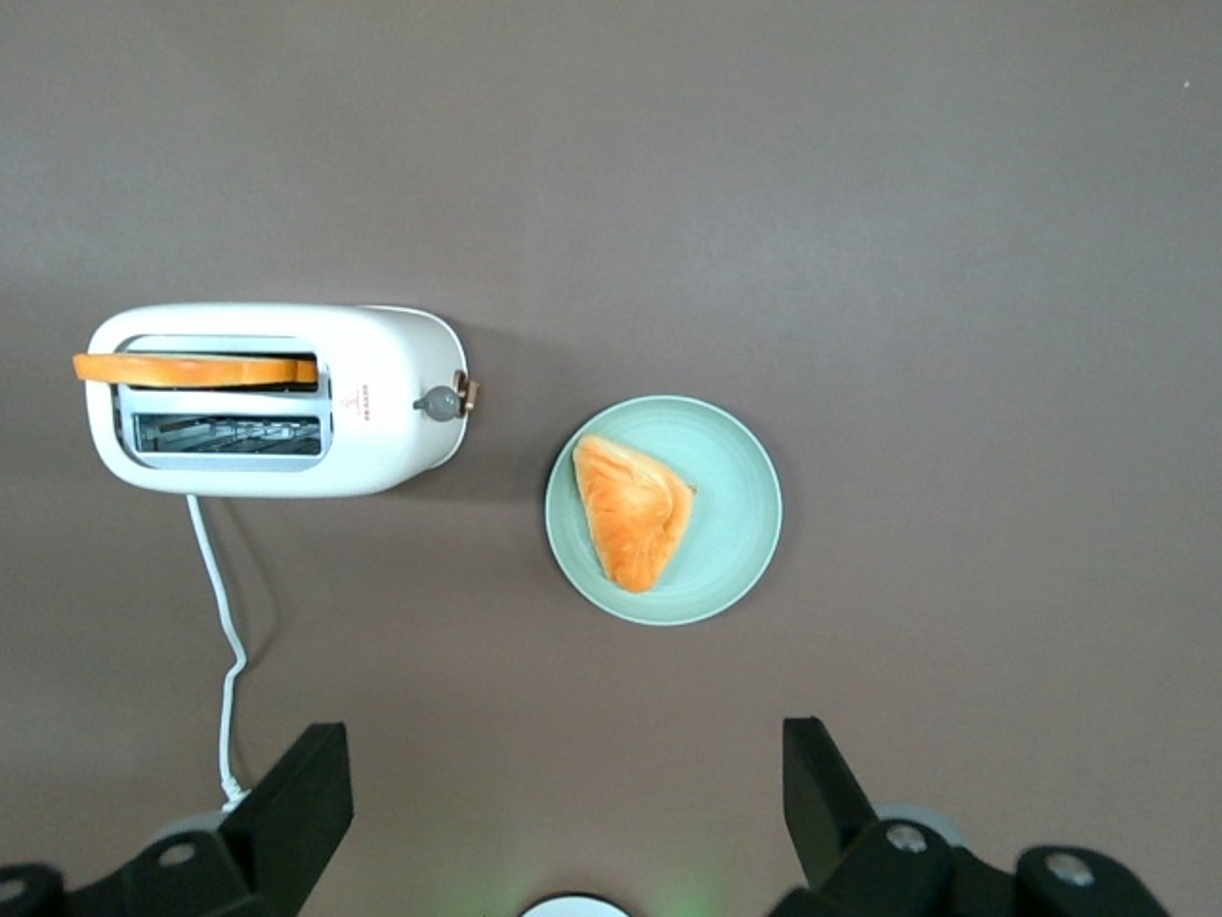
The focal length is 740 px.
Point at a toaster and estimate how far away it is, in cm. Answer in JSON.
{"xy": [380, 449], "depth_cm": 49.4}
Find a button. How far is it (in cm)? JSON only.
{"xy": [442, 402], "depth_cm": 50.5}
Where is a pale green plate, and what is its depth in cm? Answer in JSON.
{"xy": [736, 459], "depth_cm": 63.0}
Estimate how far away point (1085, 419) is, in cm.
62.5
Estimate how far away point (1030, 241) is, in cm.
60.6
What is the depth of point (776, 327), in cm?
62.4
